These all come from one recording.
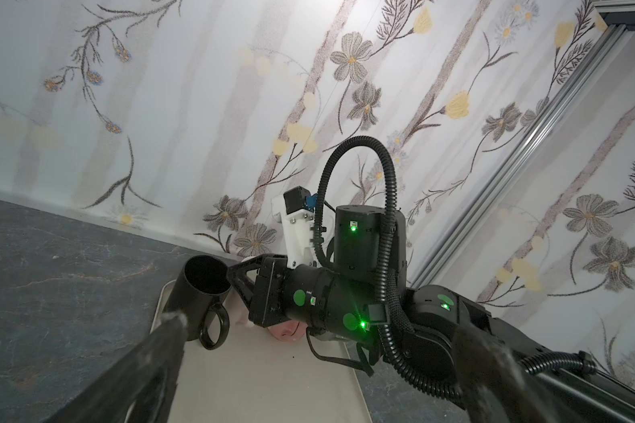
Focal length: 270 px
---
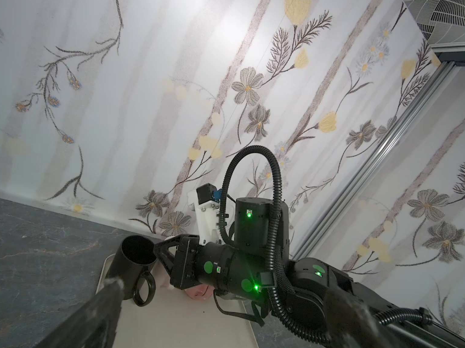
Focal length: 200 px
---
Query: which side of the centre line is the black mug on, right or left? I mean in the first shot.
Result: left
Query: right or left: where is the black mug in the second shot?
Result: left
